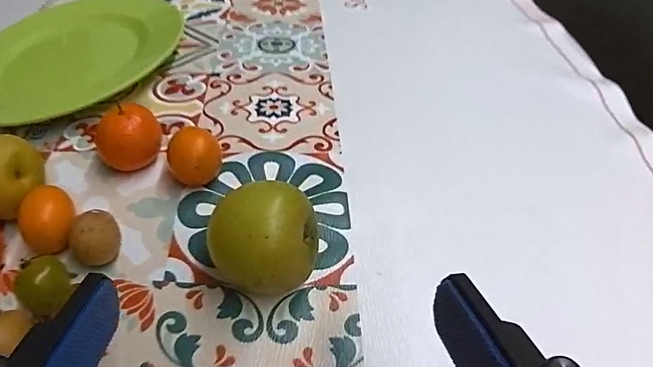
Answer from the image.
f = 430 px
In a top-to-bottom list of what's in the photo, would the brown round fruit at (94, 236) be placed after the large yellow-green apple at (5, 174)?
Yes.
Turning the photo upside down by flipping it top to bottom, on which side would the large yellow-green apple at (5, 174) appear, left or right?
Left.
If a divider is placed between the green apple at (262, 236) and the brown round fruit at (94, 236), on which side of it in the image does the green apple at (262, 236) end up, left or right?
Right.
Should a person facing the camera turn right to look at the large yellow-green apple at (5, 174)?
Yes.
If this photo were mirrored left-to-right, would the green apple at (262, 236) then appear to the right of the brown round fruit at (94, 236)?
No.
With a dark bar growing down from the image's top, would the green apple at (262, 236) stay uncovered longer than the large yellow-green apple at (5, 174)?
Yes.
